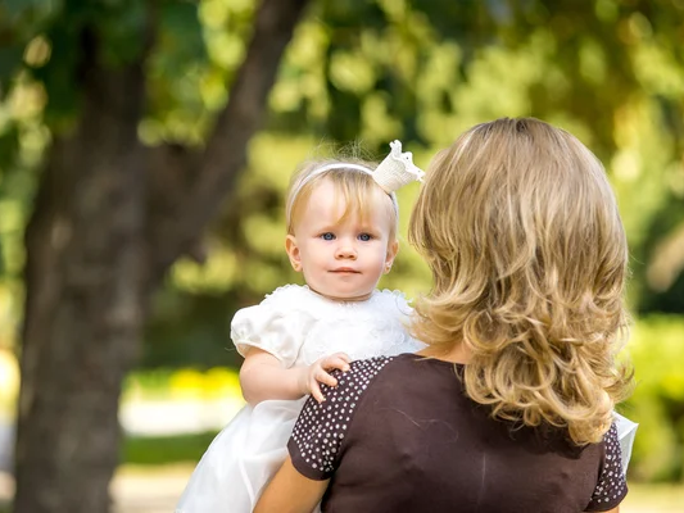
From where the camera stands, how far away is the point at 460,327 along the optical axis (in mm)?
3725

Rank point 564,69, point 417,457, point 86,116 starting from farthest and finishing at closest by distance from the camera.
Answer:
point 564,69, point 86,116, point 417,457

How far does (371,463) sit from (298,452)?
0.15m

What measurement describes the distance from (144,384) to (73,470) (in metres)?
37.0

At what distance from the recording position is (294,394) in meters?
4.09

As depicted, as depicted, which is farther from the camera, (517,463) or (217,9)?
(217,9)

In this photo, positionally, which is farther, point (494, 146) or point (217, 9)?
point (217, 9)

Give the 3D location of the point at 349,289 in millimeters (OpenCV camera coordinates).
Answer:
(14, 60, 4325)

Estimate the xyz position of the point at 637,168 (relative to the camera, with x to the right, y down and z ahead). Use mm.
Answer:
(1816, -541, 14573)

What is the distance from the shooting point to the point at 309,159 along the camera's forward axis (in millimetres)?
4692

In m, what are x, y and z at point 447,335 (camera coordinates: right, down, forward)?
(0.17, 0.13, 3.76)

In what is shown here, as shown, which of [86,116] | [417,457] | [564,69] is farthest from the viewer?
[564,69]

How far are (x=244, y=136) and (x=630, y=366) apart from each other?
8.08 meters

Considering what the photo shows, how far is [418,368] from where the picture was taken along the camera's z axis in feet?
12.4

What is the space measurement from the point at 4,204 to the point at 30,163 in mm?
9018

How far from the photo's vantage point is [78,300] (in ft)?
38.7

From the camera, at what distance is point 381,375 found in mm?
3773

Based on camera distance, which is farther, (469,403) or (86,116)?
(86,116)

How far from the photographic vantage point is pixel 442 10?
34.0 feet

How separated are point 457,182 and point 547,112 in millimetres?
11313

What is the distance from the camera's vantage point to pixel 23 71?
9156 millimetres

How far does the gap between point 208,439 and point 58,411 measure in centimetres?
1974

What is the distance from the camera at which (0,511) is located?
20559 millimetres
